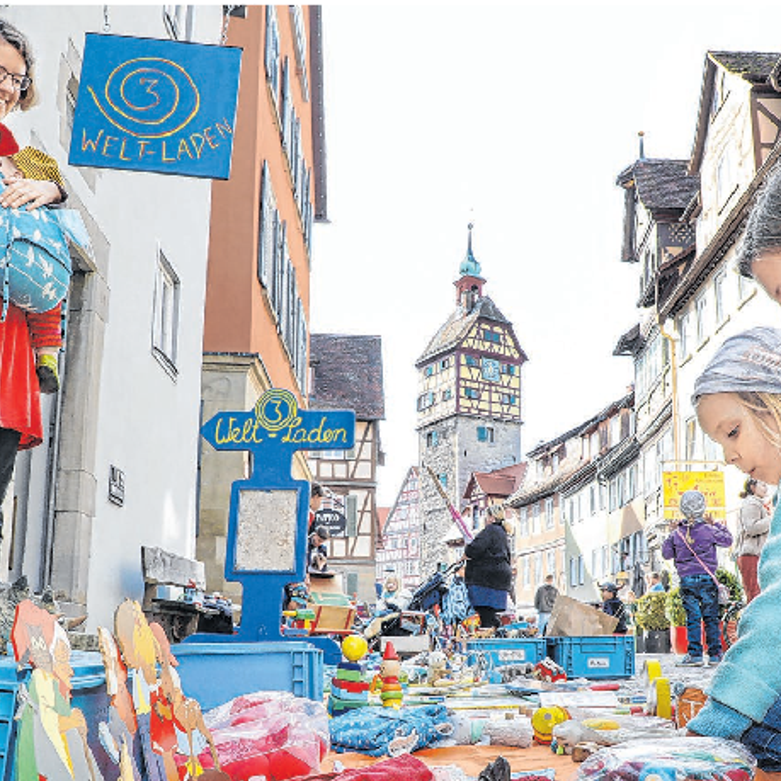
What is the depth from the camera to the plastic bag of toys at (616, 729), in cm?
291.2
